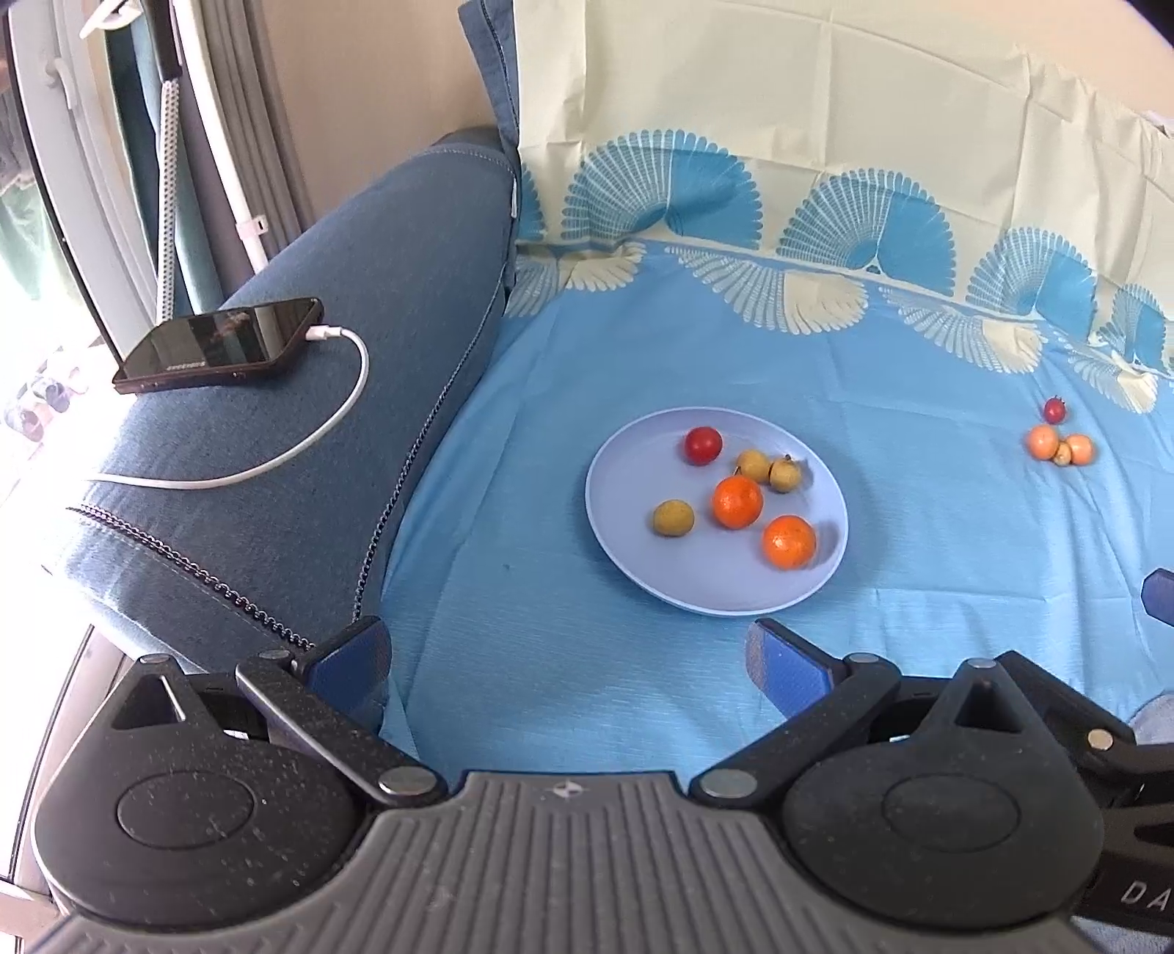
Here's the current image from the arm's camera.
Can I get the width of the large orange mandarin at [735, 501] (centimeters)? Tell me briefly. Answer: Side to side, the width of the large orange mandarin at [735, 501] is about 3.8 cm.
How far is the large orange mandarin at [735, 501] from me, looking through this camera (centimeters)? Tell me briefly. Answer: The large orange mandarin at [735, 501] has a depth from the camera of 36.7 cm.
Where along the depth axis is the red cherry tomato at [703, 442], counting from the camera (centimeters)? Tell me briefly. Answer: The z-distance from the camera to the red cherry tomato at [703, 442] is 41.7 cm.
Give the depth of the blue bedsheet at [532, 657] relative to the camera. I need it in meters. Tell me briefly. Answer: The blue bedsheet at [532, 657] appears at a camera distance of 0.328 m.
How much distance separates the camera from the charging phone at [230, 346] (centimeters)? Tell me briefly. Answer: The range from the camera to the charging phone at [230, 346] is 28.3 cm.
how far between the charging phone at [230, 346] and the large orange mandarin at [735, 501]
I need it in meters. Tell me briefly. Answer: The charging phone at [230, 346] and the large orange mandarin at [735, 501] are 0.350 m apart.
